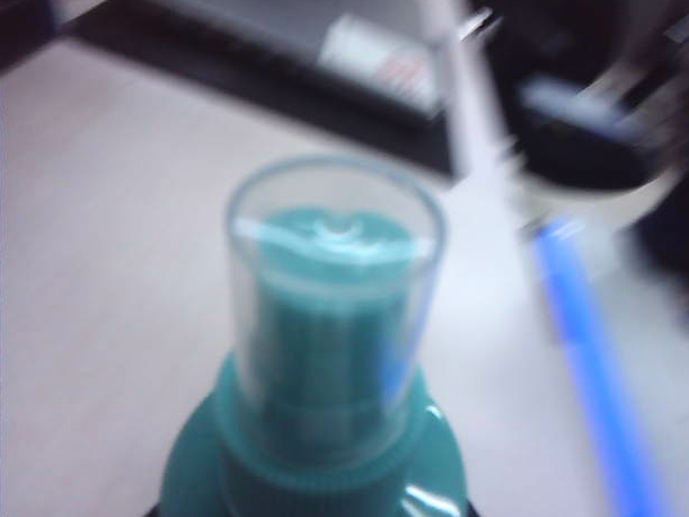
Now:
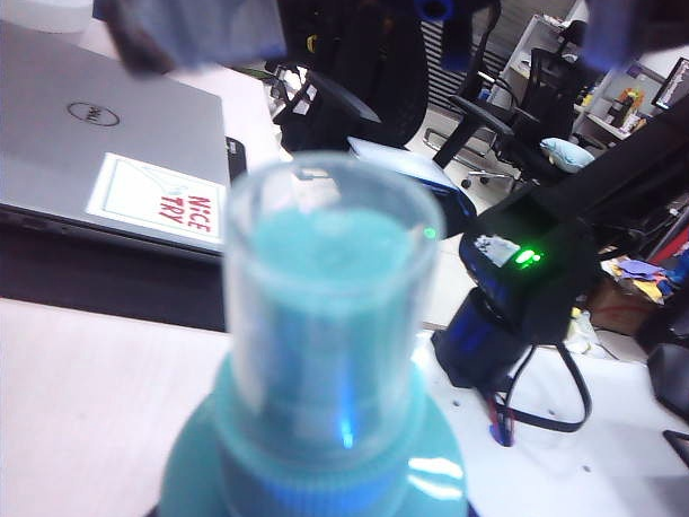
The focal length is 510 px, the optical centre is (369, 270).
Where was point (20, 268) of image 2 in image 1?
[269, 99]
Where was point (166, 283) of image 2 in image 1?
[378, 135]
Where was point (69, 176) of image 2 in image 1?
[306, 35]
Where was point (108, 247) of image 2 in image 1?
[333, 98]
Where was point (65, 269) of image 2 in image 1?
[302, 107]
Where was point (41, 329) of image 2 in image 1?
[286, 144]
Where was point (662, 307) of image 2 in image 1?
out of view
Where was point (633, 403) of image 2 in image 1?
out of view
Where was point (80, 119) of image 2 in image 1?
out of view
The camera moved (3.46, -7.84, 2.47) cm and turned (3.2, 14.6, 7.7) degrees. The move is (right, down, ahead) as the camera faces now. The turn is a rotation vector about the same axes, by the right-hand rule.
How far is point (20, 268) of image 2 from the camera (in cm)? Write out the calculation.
In image 1: (269, 99)
Lens distortion: small
Corrected for the turn = (269, 99) rotated by (-3.2, -14.6, -7.7) degrees = (104, 141)
Shift in y = 141 - 268 = -127 px
Pixels from centre = 141 - 270 = -129 px
Depth = (focal length * move down - pixels from centre * move ahead) / shift = (510 * (-7.84) - (-129) * 2.47) / (-127) = (-3998.4 - (-318.63)) / (-127) = -3679.77 / (-127) = 29.0 cm
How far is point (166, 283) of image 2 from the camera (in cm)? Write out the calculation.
In image 1: (378, 135)
Lens distortion: small
Corrected for the turn = (378, 135) rotated by (-3.2, -14.6, -7.7) degrees = (230, 170)
Shift in y = 170 - 283 = -113 px
Pixels from centre = 170 - 270 = -100 px
Depth = (focal length * move down - pixels from centre * move ahead) / shift = (510 * (-7.84) - (-100) * 2.47) / (-113) = (-3998.4 - (-247)) / (-113) = -3751.4 / (-113) = 33.2 cm
